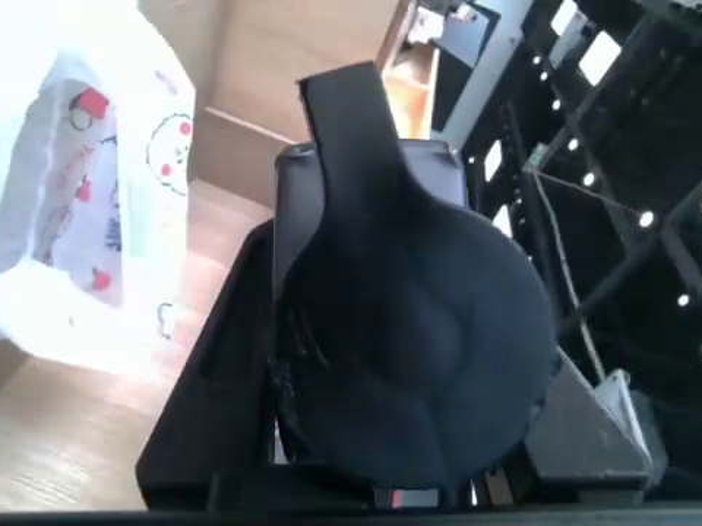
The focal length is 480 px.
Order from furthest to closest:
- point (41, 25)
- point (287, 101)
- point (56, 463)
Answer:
point (287, 101) → point (56, 463) → point (41, 25)

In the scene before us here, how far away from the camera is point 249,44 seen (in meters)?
0.719

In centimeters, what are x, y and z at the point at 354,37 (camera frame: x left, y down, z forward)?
(-0.4, -33.5, 70.2)

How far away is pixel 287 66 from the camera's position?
731 millimetres

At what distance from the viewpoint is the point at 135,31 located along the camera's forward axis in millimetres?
346

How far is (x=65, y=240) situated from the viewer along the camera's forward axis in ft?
1.490

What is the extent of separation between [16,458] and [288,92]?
1.998 ft

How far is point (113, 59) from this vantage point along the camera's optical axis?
37.1cm

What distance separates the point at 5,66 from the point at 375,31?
1.788 feet

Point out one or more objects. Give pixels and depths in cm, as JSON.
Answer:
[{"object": "white plastic shopping bag", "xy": [66, 190], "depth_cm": 44.8}]

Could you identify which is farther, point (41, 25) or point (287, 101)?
point (287, 101)

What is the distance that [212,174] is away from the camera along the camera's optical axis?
2.711ft

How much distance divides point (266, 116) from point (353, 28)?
192mm

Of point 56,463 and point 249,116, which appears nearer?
point 56,463

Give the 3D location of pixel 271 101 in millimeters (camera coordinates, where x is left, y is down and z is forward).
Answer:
(130, -263, 762)

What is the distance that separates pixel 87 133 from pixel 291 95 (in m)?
0.394

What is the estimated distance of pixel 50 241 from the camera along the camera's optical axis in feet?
1.473

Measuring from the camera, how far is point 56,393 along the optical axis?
1.579ft
